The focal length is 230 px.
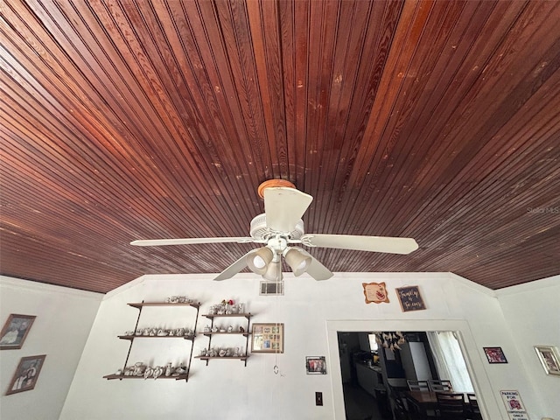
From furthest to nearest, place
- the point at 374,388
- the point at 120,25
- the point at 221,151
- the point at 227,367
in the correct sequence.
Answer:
the point at 374,388, the point at 227,367, the point at 221,151, the point at 120,25

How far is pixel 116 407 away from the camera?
2846 millimetres

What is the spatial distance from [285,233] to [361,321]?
2514mm

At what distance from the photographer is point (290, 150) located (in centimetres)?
117

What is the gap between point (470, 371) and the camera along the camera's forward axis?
9.20ft

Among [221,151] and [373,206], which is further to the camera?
[373,206]

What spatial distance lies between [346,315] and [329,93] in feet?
9.75

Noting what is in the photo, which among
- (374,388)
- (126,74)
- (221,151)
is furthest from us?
(374,388)

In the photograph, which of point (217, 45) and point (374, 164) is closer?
point (217, 45)

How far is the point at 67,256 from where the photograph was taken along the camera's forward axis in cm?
243

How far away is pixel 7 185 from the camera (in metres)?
1.39

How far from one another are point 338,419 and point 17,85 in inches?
145

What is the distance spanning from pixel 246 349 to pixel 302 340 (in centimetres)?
72

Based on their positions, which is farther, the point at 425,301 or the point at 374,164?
the point at 425,301

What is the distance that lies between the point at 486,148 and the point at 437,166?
0.21 metres

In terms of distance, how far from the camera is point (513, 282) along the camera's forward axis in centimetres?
285

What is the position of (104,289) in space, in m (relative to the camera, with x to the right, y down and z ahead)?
(-2.55, 1.15, 3.42)

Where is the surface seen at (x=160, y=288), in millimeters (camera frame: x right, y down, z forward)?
(-1755, 1150, 3451)

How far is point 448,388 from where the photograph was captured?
4.76 m

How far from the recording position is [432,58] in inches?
31.0

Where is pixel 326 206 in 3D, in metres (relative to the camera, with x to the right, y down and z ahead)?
(0.33, -0.03, 1.66)

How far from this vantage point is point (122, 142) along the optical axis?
3.73 ft

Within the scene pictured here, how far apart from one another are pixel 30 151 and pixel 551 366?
476 centimetres
